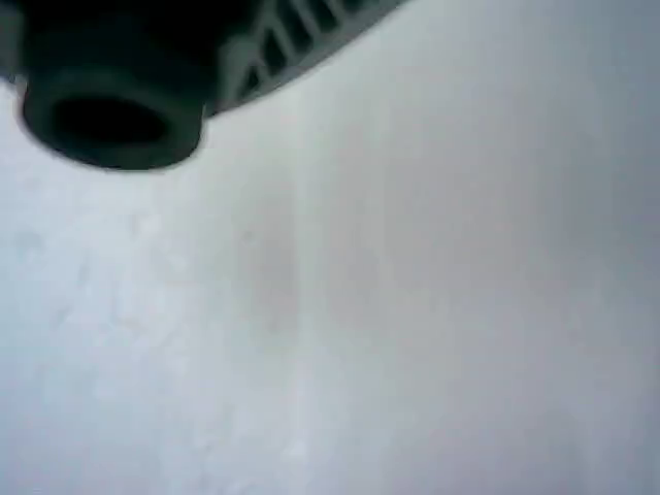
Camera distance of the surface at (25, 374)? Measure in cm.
~21.6cm

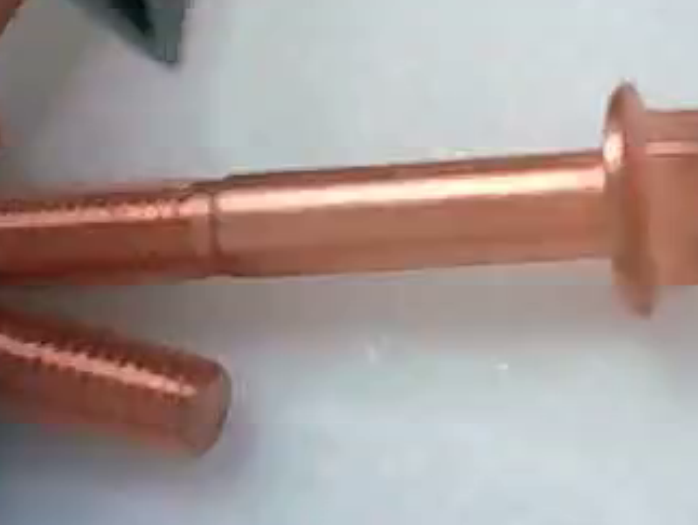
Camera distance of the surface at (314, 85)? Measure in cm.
~18.6cm

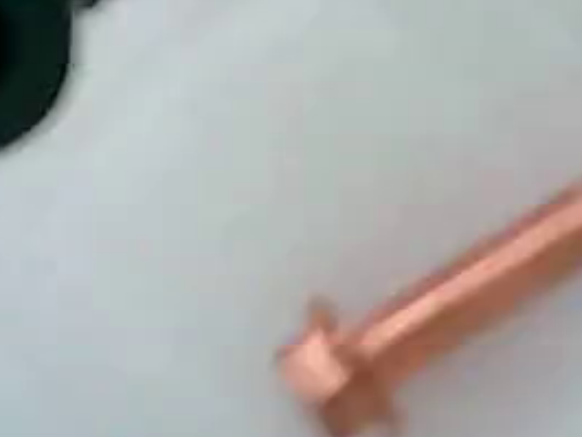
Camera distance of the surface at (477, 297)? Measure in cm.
~28.7cm

